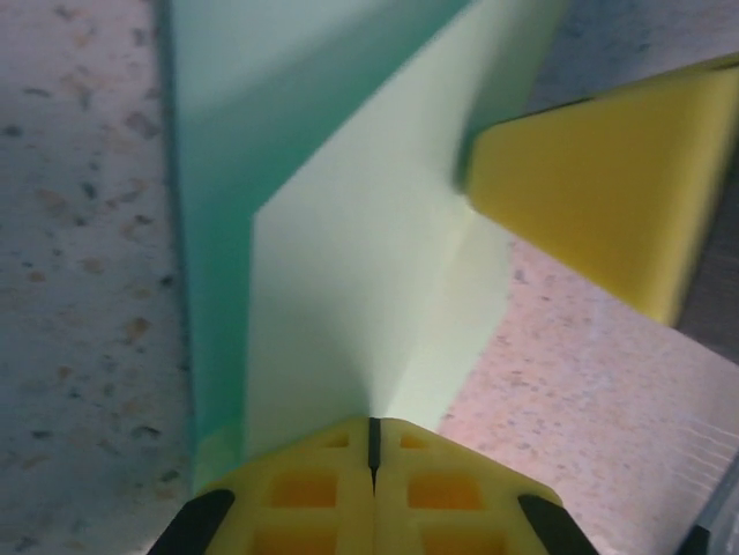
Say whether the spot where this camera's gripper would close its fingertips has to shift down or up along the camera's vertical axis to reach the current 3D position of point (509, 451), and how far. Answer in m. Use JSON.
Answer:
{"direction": "down", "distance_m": 0.028}

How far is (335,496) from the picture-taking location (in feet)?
0.230

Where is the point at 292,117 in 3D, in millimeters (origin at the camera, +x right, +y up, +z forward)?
(-14, 29, 81)

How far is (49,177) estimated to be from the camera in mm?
63

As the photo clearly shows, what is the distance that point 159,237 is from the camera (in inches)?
2.92

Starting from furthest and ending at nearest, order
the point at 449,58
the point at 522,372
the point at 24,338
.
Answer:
1. the point at 522,372
2. the point at 449,58
3. the point at 24,338

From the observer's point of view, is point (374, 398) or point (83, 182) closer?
point (83, 182)

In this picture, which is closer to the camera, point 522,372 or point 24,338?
point 24,338

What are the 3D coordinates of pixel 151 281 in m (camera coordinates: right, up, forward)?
(-0.036, -0.001, 0.075)

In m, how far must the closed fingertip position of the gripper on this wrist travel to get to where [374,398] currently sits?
0.009

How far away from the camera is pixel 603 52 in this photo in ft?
0.485

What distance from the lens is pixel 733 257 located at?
0.061 metres

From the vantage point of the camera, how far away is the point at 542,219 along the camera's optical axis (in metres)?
0.075

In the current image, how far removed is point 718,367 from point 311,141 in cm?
37.7

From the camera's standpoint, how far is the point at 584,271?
0.071 metres

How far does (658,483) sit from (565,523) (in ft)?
0.993

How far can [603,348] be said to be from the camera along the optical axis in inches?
7.61

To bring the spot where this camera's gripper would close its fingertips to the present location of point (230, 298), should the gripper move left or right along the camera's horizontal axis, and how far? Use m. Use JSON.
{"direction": "left", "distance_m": 0.027}

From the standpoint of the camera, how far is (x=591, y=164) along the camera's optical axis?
0.222 ft

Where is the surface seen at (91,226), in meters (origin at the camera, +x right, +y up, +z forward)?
(-0.042, 0.008, 0.068)

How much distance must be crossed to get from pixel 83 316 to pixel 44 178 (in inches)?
0.83

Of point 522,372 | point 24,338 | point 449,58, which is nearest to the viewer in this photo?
point 24,338

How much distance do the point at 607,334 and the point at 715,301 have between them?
0.143m

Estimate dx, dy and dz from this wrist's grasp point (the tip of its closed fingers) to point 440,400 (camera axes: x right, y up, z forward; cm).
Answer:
(1.8, 0.0, 3.2)

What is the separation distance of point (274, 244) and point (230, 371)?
27mm

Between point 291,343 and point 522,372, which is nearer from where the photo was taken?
point 291,343

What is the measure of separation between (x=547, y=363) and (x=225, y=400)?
0.403 ft
